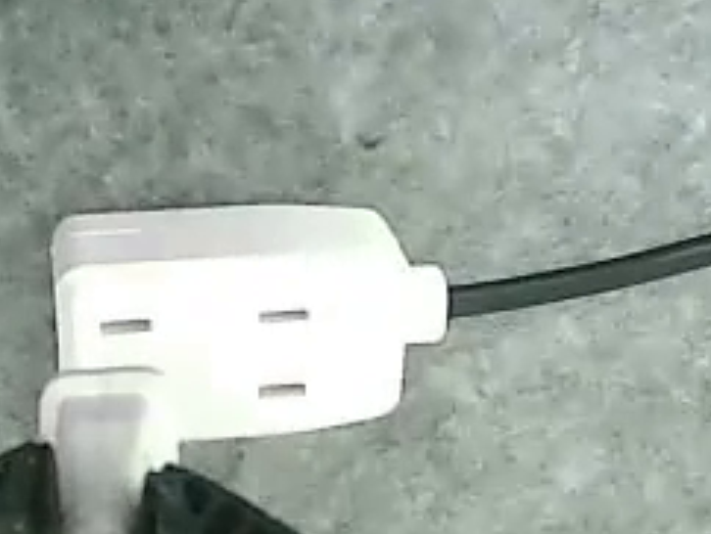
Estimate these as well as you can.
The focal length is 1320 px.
<question>Let's figure out how wide the white plug at pixel (271,315) is.</question>
<answer>1.3 inches</answer>
<question>Check the length of the white plug at pixel (271,315).</question>
<answer>2.3 inches</answer>
<question>I'd like the distance from the camera to the white plug at pixel (271,315).</question>
<answer>7.2 inches</answer>
